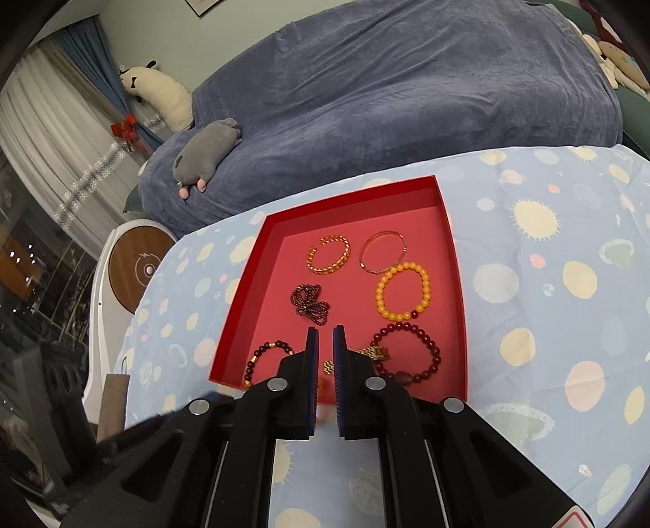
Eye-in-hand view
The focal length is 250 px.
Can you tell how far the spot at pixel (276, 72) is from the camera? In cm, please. Maybe 96.6 cm.
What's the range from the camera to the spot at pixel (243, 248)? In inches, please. 17.1 in.
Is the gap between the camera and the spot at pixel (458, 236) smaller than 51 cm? Yes
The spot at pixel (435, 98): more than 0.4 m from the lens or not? Yes
